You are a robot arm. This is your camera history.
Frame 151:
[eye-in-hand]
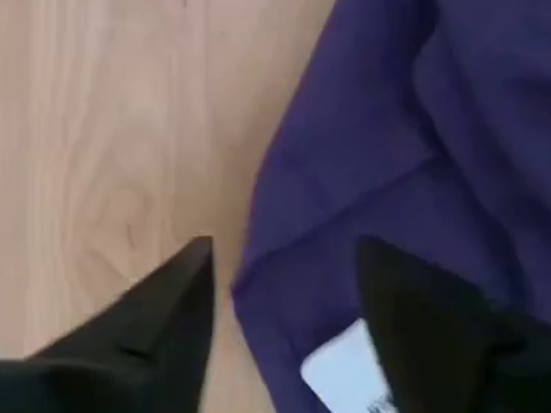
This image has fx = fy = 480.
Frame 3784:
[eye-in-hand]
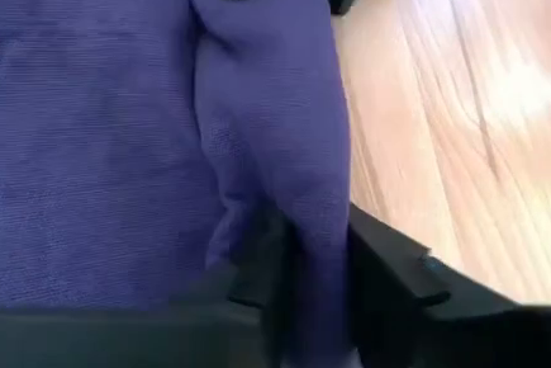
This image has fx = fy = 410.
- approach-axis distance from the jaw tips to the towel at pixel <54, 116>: 0.2 in
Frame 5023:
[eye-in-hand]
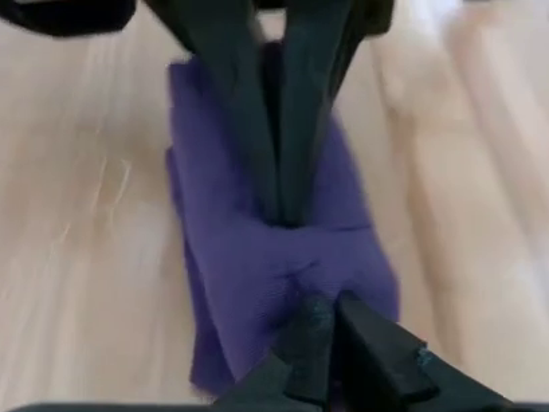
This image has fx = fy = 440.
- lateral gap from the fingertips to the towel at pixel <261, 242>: Left 0.7 in
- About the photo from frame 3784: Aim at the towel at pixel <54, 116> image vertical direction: Up
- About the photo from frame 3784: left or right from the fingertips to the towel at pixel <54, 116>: Left
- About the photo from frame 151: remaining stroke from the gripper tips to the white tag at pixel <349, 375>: 1.0 in
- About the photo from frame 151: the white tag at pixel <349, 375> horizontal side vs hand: Right
